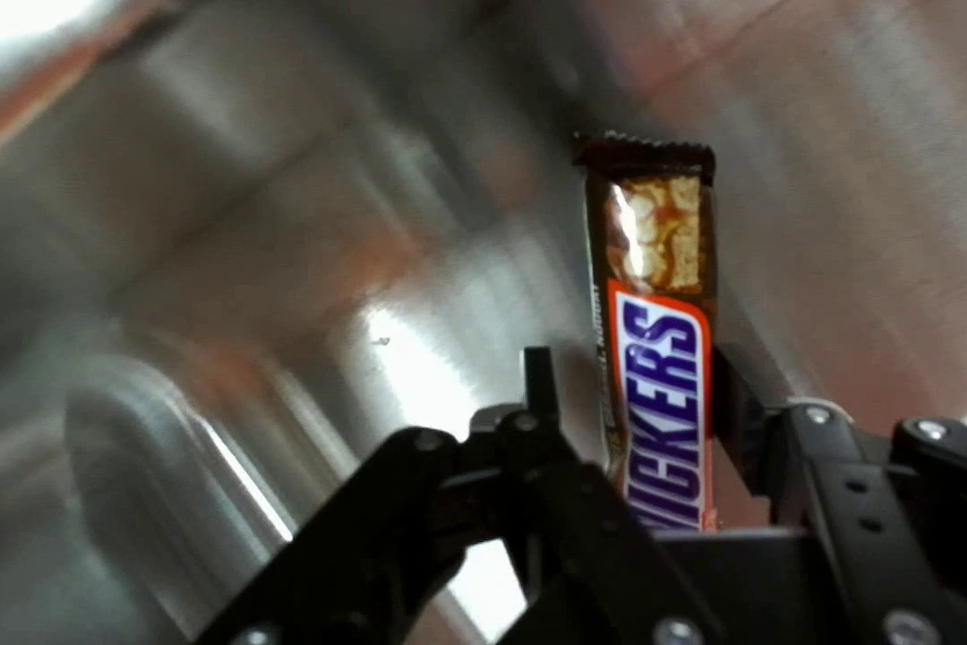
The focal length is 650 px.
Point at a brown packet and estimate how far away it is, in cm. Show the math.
Position in the image: (649, 177)
Edge pixels: (595, 332), (711, 331)
Size in the image = sqrt((711 - 595)^2 + (332 - 331)^2) = 116 px
Physical size: about 2.8 cm
Distance = focal length * physical size / size in the image = 650 * 2.8 / 116 = 15.7 cm
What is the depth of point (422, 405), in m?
0.192
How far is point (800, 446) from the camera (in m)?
0.109
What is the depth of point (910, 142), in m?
0.165
